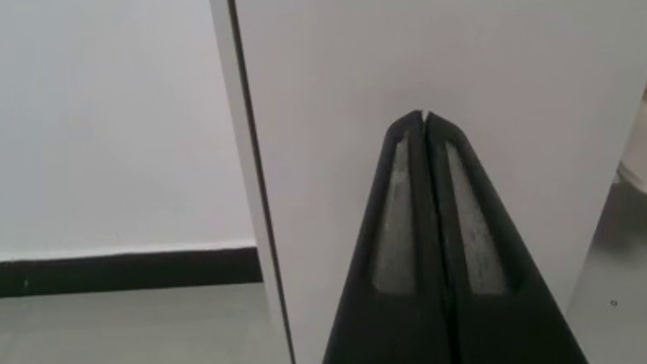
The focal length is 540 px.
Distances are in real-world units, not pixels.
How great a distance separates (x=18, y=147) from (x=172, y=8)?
279 millimetres

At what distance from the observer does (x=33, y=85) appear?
0.640 meters

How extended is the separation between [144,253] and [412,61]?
0.611 metres

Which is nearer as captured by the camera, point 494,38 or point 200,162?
point 494,38

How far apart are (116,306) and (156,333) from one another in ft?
0.272

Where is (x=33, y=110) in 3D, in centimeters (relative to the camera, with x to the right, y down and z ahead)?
(-33.6, -8.5, 66.1)

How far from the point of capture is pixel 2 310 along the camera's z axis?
2.777 feet

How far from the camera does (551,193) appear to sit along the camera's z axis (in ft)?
1.206

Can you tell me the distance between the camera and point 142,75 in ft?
2.063

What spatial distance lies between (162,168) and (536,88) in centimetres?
52.3

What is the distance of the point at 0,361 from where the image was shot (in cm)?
79.3

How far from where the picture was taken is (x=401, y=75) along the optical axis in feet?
0.991

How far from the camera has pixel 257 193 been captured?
0.347 meters

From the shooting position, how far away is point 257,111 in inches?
12.25

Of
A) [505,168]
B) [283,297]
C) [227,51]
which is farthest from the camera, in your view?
[283,297]

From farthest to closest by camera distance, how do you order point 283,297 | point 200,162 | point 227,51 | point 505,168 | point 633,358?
point 200,162, point 633,358, point 283,297, point 505,168, point 227,51

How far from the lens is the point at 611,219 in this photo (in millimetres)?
696

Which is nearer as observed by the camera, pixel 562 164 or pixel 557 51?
pixel 557 51

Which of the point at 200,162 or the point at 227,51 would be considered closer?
the point at 227,51

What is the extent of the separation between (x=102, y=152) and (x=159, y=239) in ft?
0.512

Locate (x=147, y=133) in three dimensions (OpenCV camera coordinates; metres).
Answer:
(-0.212, -0.061, 0.680)

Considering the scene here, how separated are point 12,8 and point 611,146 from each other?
59.1cm

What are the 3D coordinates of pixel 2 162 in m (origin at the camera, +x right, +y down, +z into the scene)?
(-0.395, -0.026, 0.710)
